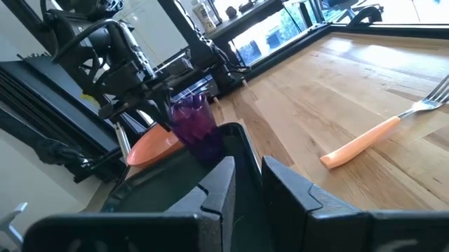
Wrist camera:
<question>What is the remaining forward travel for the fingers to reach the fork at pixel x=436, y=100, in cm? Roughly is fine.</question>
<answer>18 centimetres.</answer>
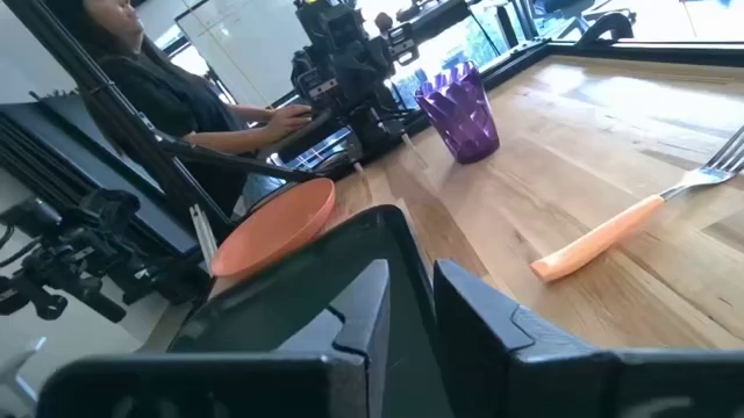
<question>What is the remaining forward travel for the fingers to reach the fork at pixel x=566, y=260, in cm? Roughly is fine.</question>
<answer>15 centimetres.</answer>
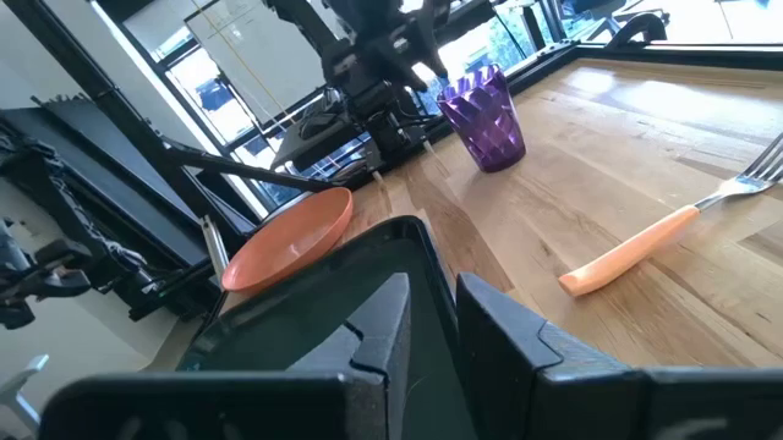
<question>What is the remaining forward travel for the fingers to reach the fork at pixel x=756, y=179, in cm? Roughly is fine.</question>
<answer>18 centimetres.</answer>
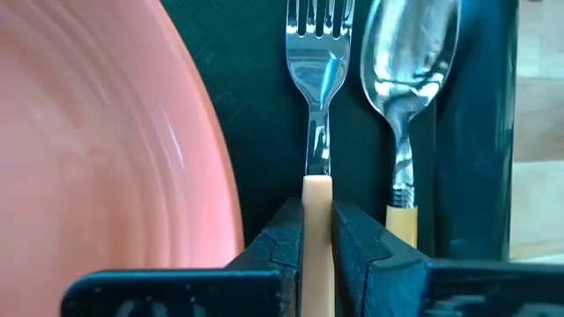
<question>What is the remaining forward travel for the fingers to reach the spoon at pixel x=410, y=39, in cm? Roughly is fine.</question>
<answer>3 centimetres.</answer>
